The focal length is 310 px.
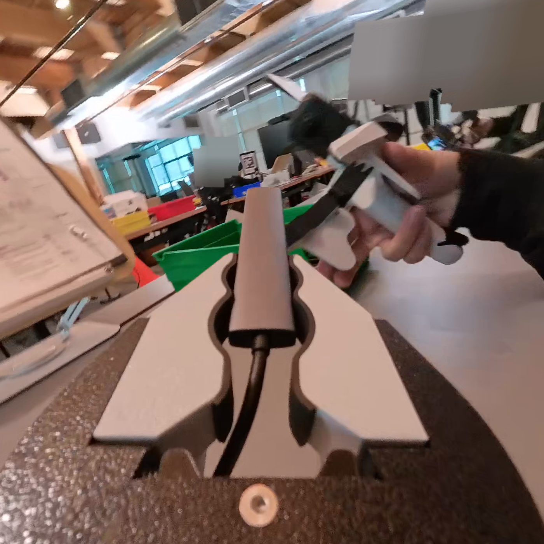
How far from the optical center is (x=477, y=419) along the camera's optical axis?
0.220ft

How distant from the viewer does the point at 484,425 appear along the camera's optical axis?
0.07 m

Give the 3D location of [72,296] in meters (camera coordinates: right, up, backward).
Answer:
(-0.273, -0.037, -0.415)

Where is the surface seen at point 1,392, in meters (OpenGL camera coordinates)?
(-0.362, -0.164, -0.395)

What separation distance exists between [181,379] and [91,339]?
0.51 metres

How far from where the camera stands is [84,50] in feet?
14.64

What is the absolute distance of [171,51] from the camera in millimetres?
4146

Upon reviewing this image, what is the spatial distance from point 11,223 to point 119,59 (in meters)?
5.13

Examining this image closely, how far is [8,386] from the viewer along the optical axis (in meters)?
0.41

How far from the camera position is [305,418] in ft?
0.23

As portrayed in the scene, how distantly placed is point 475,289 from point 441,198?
0.388 ft

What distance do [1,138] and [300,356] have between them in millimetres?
622

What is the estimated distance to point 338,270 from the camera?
267mm

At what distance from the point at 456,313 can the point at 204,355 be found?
0.30 metres

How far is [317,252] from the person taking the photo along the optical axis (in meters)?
0.25

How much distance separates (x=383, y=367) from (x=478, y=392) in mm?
182

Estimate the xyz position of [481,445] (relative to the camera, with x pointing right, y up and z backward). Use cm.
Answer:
(4.2, -3.5, -6.2)

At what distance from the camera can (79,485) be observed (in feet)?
0.17
